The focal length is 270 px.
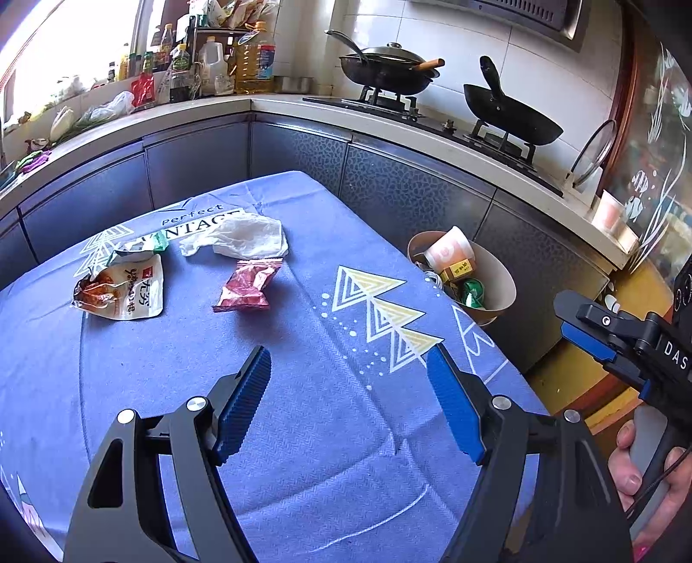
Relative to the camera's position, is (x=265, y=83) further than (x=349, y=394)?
Yes

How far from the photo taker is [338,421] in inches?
7.52

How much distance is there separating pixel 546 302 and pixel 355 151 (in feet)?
2.025

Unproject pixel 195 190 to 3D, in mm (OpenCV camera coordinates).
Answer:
(-471, -287, 684)

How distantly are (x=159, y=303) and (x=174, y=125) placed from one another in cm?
58.4

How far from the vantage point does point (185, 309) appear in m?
0.231

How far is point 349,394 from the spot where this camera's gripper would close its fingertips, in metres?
0.096

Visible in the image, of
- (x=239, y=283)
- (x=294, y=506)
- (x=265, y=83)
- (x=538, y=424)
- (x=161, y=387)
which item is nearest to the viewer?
(x=538, y=424)

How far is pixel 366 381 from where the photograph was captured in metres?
0.218

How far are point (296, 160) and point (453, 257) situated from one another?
0.538 meters

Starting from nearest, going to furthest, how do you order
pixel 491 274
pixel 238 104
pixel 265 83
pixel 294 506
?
pixel 294 506, pixel 491 274, pixel 238 104, pixel 265 83

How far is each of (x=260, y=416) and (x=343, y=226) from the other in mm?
268

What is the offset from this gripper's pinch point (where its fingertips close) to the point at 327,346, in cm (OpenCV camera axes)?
(-1.9, 2.1, 10.6)

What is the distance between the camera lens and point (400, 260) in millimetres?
333

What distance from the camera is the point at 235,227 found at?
0.983ft

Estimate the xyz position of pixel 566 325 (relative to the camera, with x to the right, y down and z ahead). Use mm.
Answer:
(182, 35, 166)

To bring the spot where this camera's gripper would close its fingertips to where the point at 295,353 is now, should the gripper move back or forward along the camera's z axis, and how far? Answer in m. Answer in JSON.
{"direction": "forward", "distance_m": 0.095}

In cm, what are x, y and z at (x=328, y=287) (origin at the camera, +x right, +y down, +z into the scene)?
(-2.1, 0.4, 28.7)

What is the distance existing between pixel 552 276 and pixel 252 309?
2.064ft

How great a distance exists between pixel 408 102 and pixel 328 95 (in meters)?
0.447

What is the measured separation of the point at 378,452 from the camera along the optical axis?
0.177 m

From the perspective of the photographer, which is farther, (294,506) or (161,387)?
(161,387)

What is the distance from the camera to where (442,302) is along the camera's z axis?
0.950ft

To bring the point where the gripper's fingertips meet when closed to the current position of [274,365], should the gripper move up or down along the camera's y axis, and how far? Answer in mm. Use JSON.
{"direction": "down", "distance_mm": 35}

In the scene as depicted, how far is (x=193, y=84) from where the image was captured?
2.218ft

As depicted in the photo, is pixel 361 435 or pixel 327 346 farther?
pixel 327 346

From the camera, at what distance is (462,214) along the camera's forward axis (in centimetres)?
55.8
